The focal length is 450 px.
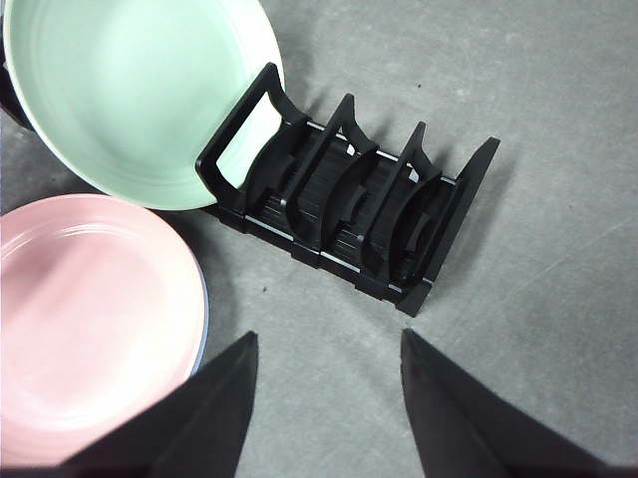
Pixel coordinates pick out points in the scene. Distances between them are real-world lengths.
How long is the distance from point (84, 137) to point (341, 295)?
212 millimetres

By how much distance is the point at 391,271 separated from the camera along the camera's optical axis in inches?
13.06

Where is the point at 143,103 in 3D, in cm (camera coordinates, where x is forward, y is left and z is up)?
(33.6, 13.7, 10.0)

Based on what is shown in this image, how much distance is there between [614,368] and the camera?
1.049 feet

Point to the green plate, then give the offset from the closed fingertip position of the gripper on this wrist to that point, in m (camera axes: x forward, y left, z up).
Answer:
(130, 90), offset (0.206, 0.145, 0.137)

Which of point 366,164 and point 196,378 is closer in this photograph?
point 196,378

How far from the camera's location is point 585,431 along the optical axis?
0.999ft

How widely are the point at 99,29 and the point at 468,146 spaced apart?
301mm

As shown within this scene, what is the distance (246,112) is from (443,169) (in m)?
0.173

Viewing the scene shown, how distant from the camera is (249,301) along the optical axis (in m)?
0.350

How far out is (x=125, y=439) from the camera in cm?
7.3

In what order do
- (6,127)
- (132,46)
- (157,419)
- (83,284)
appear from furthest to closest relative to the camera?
(6,127), (83,284), (132,46), (157,419)

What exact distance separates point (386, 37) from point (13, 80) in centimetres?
32.6

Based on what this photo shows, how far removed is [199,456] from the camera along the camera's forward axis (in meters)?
0.082

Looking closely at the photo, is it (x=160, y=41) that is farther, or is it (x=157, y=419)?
(x=160, y=41)

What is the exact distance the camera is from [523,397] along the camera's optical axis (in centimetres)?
31.5

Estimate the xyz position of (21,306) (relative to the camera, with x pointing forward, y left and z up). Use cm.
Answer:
(34.8, 23.6, -5.3)

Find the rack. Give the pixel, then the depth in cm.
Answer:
(349, 209), 36.0 cm

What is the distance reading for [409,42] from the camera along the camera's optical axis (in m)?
0.448
